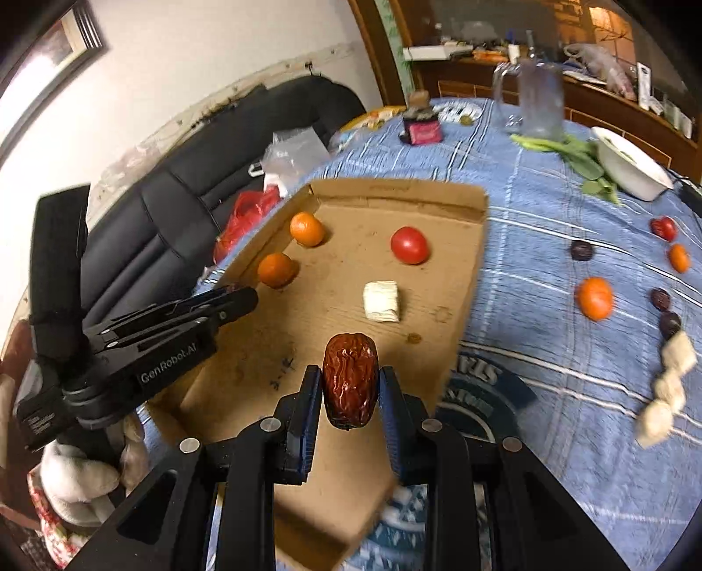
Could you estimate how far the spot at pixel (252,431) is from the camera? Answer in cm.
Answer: Around 7.1 cm.
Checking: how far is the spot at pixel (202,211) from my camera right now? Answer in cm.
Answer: Its depth is about 86.2 cm.
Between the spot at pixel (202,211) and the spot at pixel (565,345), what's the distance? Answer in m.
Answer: ~1.067 m
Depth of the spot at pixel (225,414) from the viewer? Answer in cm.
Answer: 18.9 cm or so.
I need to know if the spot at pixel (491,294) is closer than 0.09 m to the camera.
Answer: no
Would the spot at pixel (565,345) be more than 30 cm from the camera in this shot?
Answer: no
